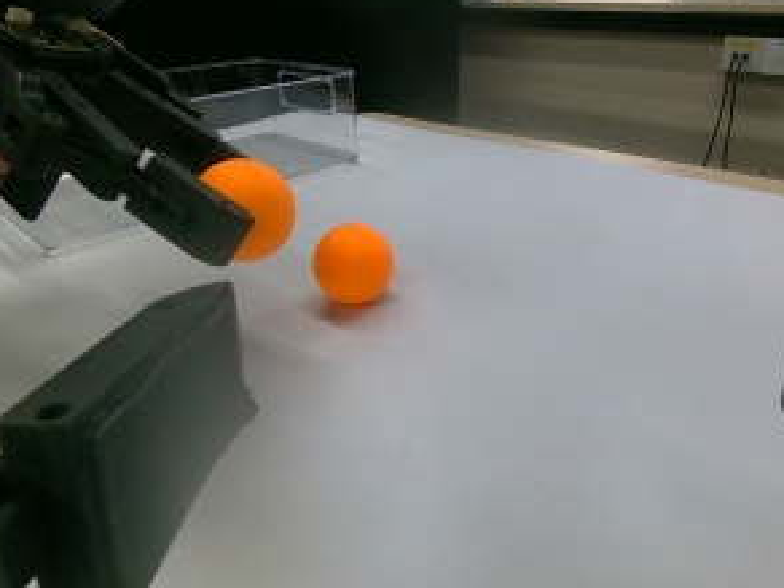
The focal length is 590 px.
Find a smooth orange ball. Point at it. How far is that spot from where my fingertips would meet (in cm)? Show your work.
Where the fingertips would meet: at (504, 299), depth ≈ 11.2 cm
Smooth orange ball: at (353, 259), depth ≈ 27.4 cm
Ahead = object depth - fingertip depth = 27.4 - 11.2 = 16.2 cm
Right of the fingertips ≈ -5.8 cm
Down from the fingertips ≈ -0.9 cm
Total distance = sqrt(ahead^2 + right^2 + down^2) = sqrt(16.2^2 + (-5.8)^2 + (-0.9)^2) = 17.2 cm
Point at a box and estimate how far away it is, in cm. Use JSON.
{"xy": [280, 106], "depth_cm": 43.9}
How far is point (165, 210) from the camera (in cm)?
19.9
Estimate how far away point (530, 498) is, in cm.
18.5
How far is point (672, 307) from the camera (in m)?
0.284
